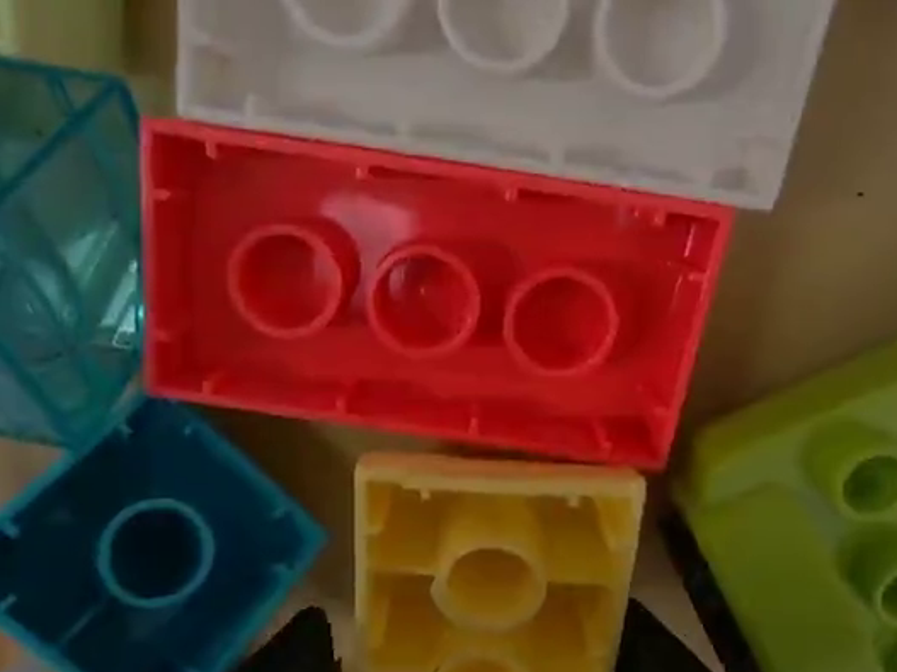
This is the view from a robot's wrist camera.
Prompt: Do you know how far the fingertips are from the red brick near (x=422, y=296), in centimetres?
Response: Estimated at 4.9 centimetres.

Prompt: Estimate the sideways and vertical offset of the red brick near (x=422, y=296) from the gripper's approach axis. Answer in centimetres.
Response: Move the gripper 0.6 centimetres left and 4.8 centimetres up.

